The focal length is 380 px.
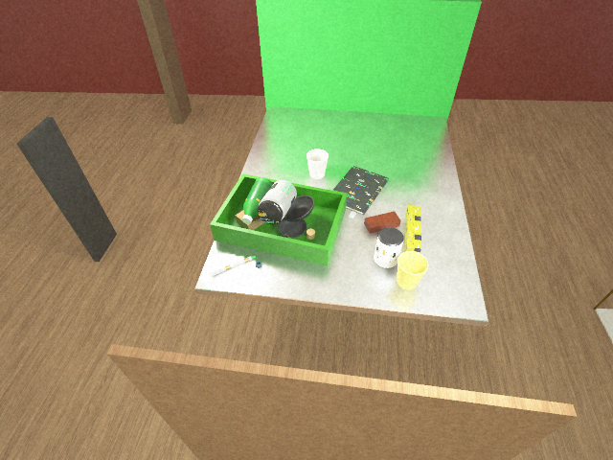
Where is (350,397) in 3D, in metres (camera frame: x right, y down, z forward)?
(0.082, 0.316, 0.724)

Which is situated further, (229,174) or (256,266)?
(229,174)

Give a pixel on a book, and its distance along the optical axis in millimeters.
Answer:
[361, 188], 1400 millimeters

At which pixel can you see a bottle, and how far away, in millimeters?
(255, 198), 1226 millimeters

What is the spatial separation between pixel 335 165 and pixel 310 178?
12.8 cm

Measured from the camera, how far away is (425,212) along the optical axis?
1.32m

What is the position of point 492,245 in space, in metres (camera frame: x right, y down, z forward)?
(1.129, 0.096, 2.319)

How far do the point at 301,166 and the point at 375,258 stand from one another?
21.17 inches

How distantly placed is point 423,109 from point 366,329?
1.09 meters

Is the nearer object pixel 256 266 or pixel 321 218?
pixel 256 266

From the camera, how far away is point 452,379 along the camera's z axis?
1766 mm

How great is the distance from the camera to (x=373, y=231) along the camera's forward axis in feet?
4.12

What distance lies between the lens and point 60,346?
1897 mm

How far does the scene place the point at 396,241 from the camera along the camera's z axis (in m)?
1.09

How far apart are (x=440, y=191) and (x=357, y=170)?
31.3 centimetres

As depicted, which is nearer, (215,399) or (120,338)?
(215,399)

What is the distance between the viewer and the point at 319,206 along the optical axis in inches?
52.98

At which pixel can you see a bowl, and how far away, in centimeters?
(300, 209), 129.1 centimeters

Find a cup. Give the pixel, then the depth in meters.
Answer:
(411, 265), 1.119 meters

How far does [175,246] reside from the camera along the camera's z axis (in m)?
2.34

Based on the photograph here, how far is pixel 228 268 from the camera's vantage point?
3.792ft
